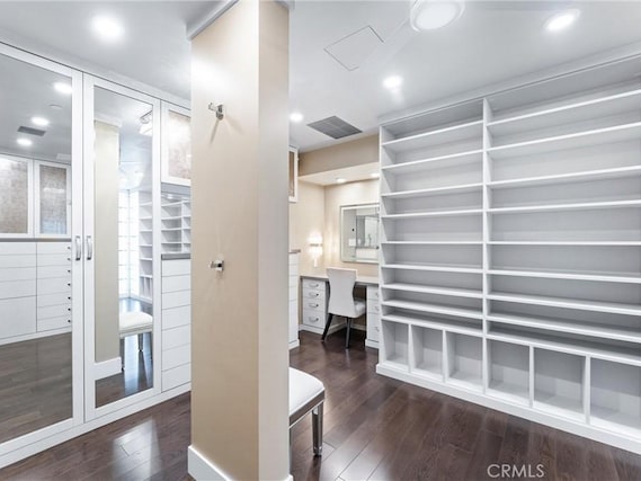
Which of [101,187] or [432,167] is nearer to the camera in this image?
[101,187]

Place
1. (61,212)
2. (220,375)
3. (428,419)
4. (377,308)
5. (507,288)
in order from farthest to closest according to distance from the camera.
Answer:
1. (377,308)
2. (507,288)
3. (428,419)
4. (61,212)
5. (220,375)

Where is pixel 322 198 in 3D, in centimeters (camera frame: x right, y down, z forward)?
(2, -69, 515)

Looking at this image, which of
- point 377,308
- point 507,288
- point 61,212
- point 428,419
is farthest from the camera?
point 377,308

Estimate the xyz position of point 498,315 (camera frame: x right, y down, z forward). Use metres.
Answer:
(1.47, 0.63, 2.65)

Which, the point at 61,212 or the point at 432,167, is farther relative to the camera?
the point at 432,167

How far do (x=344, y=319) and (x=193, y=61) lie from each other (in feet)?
12.5

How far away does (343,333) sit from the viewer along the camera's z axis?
14.7 feet

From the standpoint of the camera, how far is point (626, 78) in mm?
2353

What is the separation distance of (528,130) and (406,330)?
85.0 inches

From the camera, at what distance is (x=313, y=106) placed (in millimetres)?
2908

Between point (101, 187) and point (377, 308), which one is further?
point (377, 308)

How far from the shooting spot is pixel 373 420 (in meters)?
2.33

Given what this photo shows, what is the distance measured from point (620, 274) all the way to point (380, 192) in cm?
194

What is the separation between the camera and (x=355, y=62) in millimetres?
2191

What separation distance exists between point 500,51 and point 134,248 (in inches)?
117

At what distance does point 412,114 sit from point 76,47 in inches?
105

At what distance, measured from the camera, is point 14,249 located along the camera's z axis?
6.01 ft

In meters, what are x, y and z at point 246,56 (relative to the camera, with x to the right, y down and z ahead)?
(-0.35, -0.86, 1.44)

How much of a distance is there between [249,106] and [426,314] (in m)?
2.66

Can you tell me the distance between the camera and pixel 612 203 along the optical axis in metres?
2.19

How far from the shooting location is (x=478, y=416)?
2450mm

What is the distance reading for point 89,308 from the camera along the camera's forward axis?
2080 millimetres
